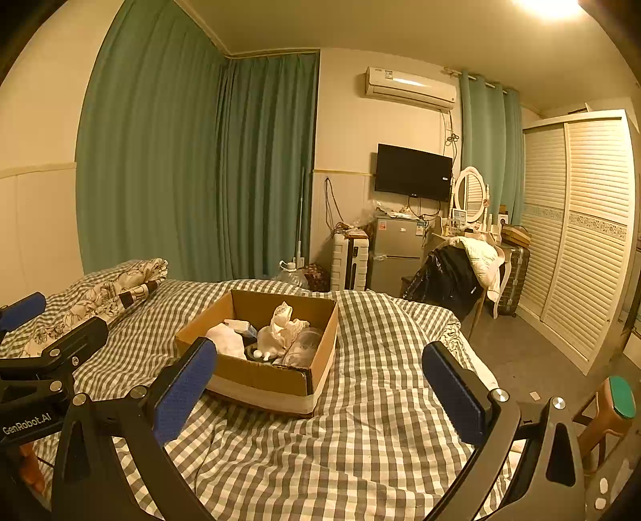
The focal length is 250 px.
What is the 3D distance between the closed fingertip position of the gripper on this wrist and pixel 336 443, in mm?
188

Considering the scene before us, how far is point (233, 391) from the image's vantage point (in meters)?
0.306

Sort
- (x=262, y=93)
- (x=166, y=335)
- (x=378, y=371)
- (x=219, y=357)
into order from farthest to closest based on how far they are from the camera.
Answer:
1. (x=262, y=93)
2. (x=166, y=335)
3. (x=378, y=371)
4. (x=219, y=357)

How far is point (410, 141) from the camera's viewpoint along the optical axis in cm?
193.0

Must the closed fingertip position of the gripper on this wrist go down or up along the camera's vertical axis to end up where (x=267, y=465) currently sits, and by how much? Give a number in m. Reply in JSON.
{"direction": "down", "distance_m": 0.188}

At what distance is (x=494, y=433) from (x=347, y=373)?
1.147ft

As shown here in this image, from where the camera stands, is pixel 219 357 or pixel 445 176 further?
pixel 445 176

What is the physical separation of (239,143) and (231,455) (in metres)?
2.395

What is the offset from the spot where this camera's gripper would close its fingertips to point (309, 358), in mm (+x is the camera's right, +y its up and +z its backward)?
(-18, -104, -244)

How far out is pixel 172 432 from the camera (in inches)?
2.39

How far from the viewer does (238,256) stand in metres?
2.360

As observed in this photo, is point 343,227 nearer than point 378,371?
No

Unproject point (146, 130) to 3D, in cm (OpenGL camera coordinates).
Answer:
(-101.3, 81.2, -100.6)

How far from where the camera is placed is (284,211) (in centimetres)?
225.6

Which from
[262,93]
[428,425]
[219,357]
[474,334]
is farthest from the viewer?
[262,93]

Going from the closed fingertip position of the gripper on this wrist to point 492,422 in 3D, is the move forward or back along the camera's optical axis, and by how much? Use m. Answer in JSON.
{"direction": "back", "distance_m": 0.076}

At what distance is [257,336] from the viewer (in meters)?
0.434

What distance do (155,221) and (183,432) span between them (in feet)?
4.718

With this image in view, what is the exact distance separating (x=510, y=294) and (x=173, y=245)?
9.533 ft

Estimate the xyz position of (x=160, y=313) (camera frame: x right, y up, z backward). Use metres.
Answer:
(-0.363, -0.100, -0.473)

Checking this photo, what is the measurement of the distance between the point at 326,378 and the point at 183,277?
1.627m

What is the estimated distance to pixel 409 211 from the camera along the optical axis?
6.855ft

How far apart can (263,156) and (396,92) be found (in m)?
1.361

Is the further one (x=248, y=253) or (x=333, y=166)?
(x=248, y=253)

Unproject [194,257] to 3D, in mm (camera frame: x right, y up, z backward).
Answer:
(-1025, 96, -1840)

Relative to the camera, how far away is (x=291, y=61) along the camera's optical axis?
1778 millimetres

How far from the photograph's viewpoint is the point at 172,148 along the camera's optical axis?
1.321 meters
